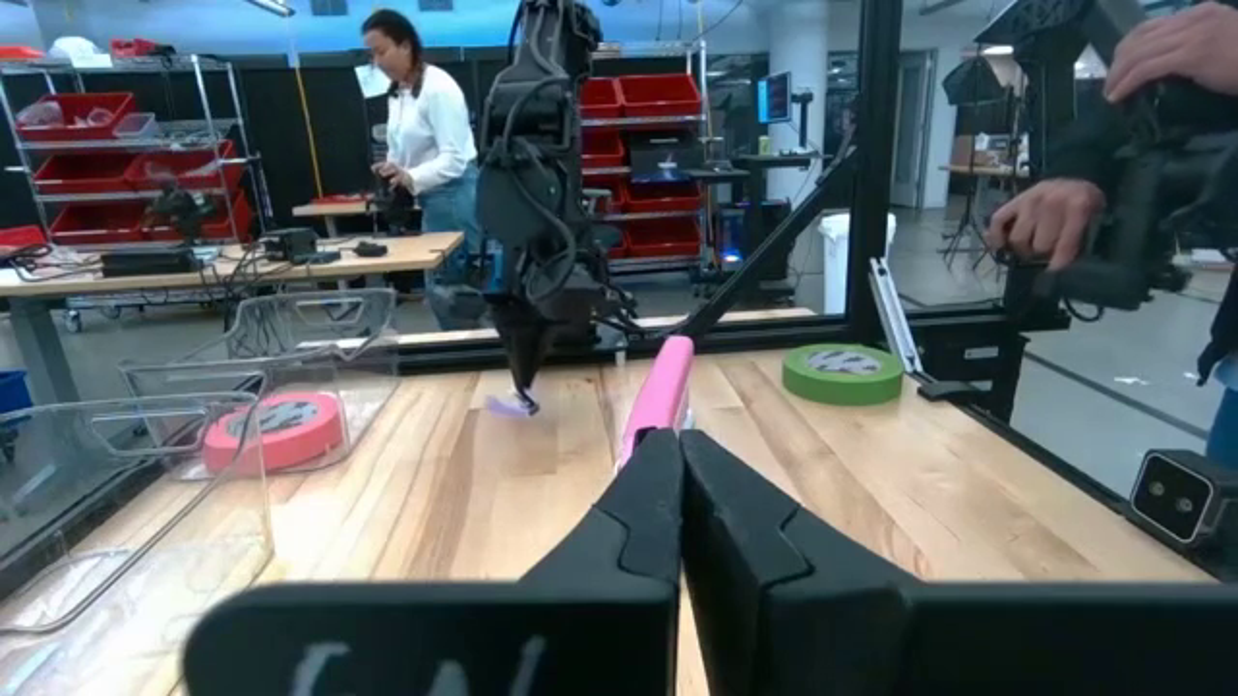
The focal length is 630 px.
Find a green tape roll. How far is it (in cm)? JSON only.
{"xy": [840, 376], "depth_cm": 63.2}
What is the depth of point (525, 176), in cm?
48.1
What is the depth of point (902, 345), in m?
0.713
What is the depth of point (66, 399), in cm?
237.3
